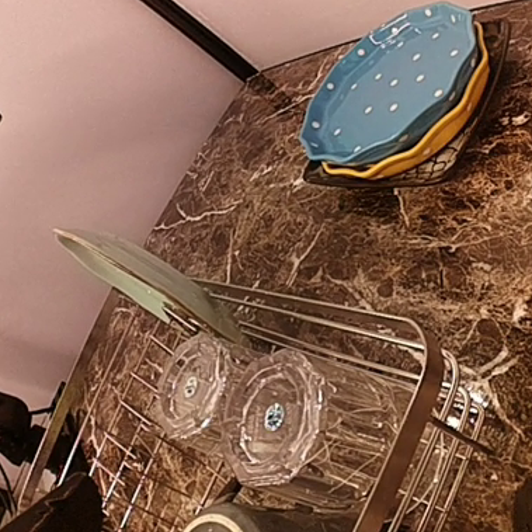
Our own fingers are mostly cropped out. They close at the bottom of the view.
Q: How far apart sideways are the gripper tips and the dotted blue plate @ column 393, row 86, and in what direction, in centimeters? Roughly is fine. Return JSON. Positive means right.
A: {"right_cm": 8}
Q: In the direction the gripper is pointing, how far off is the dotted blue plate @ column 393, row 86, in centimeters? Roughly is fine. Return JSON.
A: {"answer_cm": 38}
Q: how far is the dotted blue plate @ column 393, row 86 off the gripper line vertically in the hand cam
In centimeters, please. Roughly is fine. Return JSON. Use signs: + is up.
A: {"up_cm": 6}
